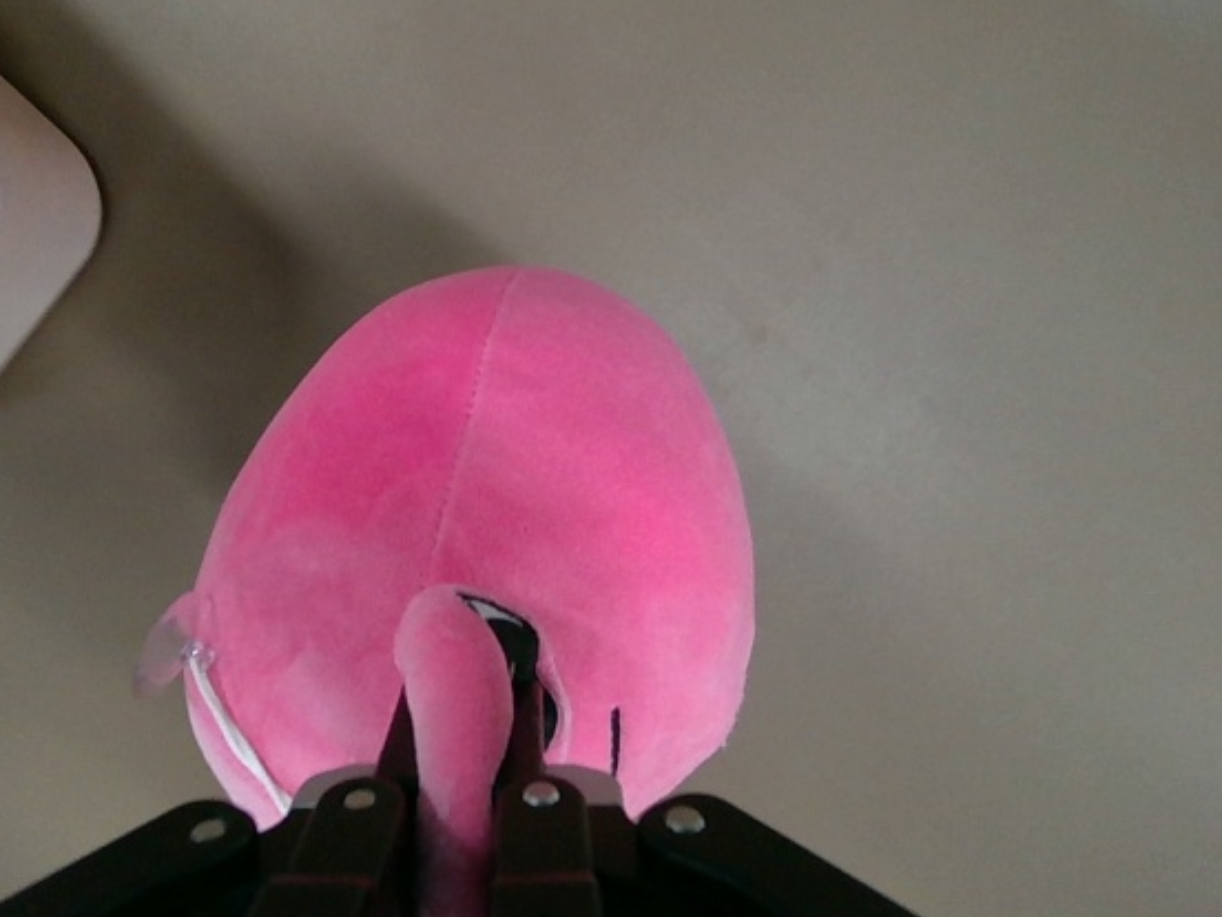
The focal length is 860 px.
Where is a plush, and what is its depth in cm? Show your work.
Pixel: (505, 446)
Edge pixels: (263, 433), (709, 753)
Apparent size = √((709 − 263)² + (753 − 433)²) = 549 px
Real size ≈ 13.0 cm
Depth = focal length × real size ÷ apparent size = 860 × 13.0 ÷ 549 = 20.4 cm
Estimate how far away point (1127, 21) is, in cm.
41.2
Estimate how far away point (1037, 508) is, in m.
0.46
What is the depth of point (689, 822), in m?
0.11
